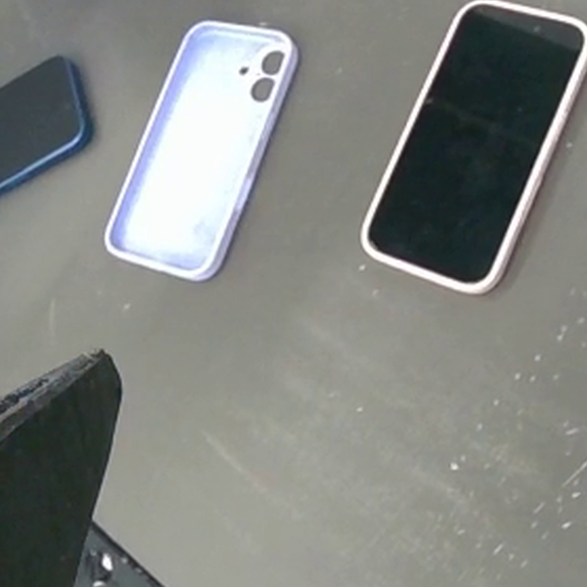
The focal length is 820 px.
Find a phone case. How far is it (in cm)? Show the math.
Location: (206, 137)
Edges: (155, 269), (248, 29)
Size in pixels = sqrt((248 - 155)^2 + (269 - 29)^2) = 257 px
True size ≈ 15.4 cm
Distance = focal length * true size / size in pixels = 820 * 15.4 / 257 = 49.1 cm
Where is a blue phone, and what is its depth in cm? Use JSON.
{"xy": [26, 126], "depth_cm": 52.0}
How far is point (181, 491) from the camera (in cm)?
42.7
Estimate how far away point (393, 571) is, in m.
0.384
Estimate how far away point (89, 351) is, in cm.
46.7
